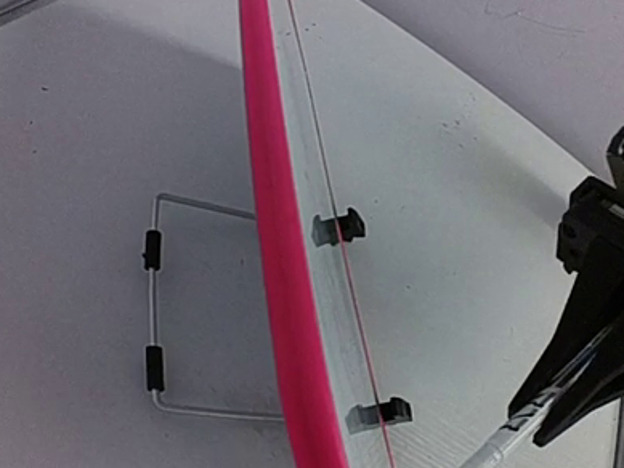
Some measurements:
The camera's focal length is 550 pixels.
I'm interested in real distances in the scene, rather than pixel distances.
**Question:** I'd like to know the distance between pixel (x=347, y=112) and pixel (x=427, y=443). A rough figure will do.
**Answer:** about 34 centimeters

**Question:** whats closer to the camera pixel (x=194, y=428) or pixel (x=117, y=116)
**Answer:** pixel (x=194, y=428)

**Question:** Is pixel (x=198, y=427) less than 10 centimeters away from where the picture was taken?
**Answer:** no

**Question:** Quick one: pixel (x=618, y=467) or pixel (x=347, y=112), which is farther out from the camera?
**Answer:** pixel (x=347, y=112)

